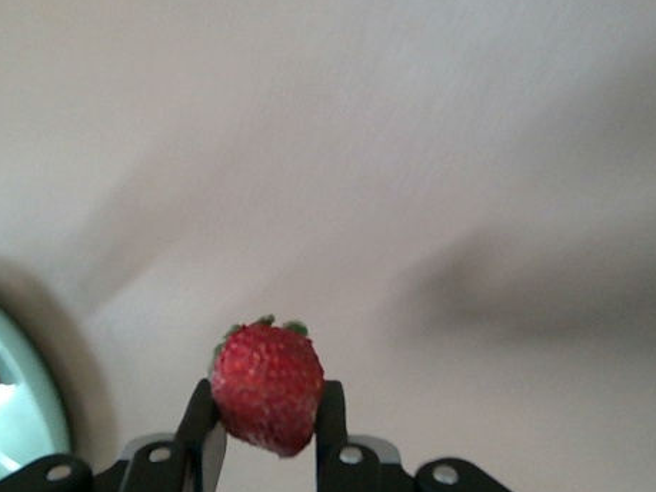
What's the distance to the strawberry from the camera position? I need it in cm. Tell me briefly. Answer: Seen from the camera, the strawberry lies at a depth of 13.7 cm.
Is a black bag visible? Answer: no
